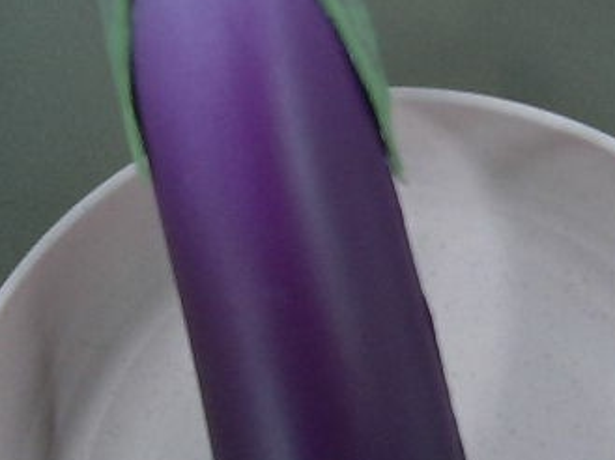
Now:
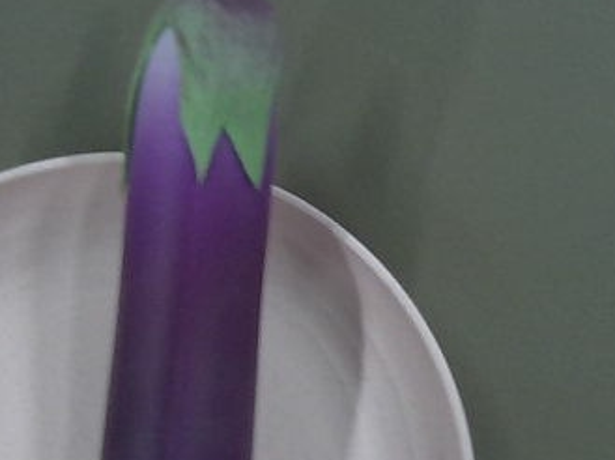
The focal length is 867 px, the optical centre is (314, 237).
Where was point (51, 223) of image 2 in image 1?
hidden
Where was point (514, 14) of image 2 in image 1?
out of view
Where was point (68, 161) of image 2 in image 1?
hidden
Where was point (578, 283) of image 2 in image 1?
out of view
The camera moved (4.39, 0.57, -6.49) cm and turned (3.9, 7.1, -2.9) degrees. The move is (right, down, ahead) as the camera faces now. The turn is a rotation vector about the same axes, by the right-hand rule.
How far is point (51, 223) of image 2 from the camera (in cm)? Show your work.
In image 1: hidden, so can't triangulate
Estimated depth ≈ 25.6 cm
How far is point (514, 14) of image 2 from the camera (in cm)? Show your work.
In image 1: out of view, so can't triangulate
Estimated depth ≈ 27.9 cm
